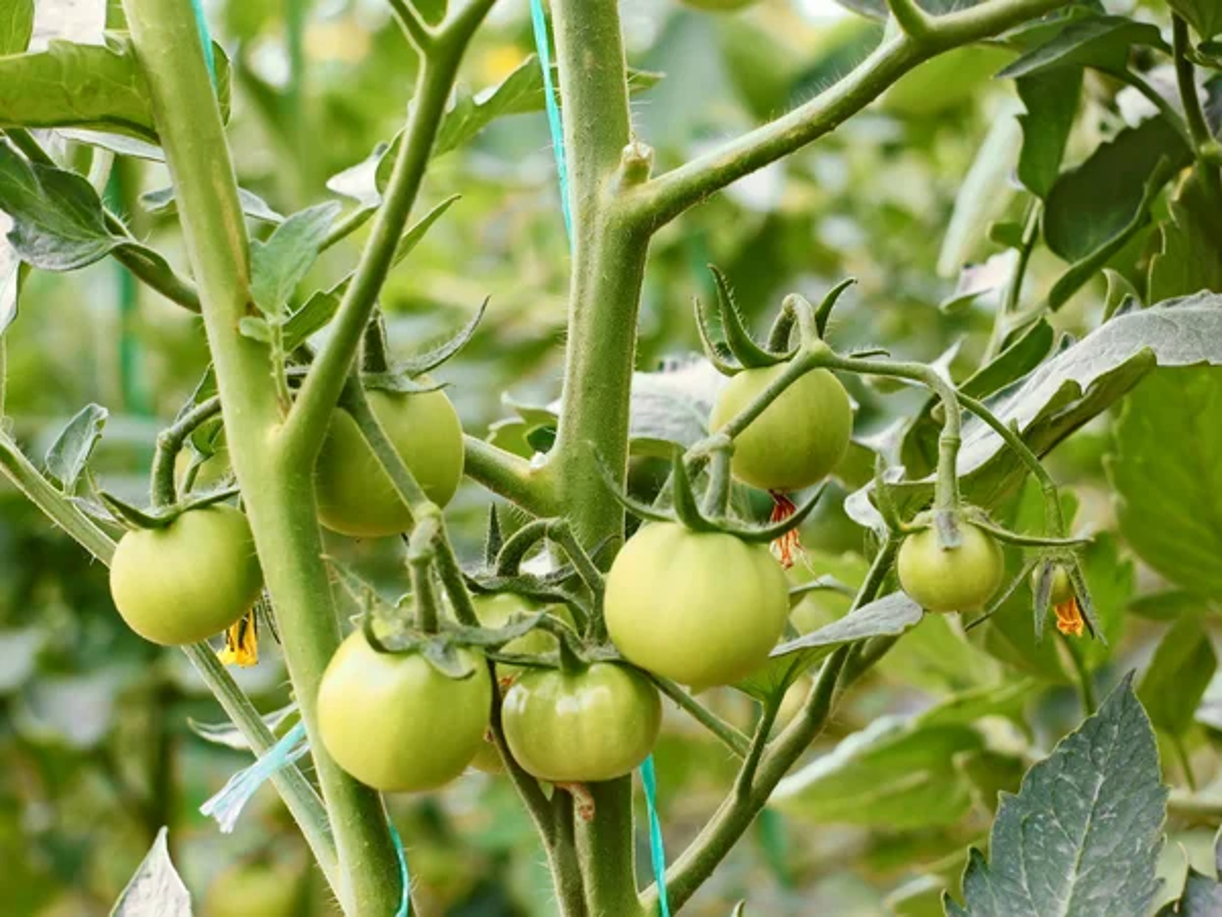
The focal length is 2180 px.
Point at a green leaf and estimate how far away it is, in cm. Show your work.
Location: (829, 640)
Edges: (740, 689), (913, 602)
Span in pixels = sqrt((913 - 740)^2 + (689 - 602)^2) = 194 px
Actual span: about 5.3 cm
Depth = focal length * actual span / span in pixels = 2180 * 5.3 / 194 = 59.6 cm
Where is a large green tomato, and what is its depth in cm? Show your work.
Location: (695, 604)
Edges: (607, 587), (785, 620)
Span in pixels = sqrt((785 - 607)^2 + (620 - 587)^2) = 181 px
Actual span: about 4.3 cm
Depth = focal length * actual span / span in pixels = 2180 * 4.3 / 181 = 51.8 cm
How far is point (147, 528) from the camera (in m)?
0.550
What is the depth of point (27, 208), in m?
0.573
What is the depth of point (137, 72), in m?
0.544
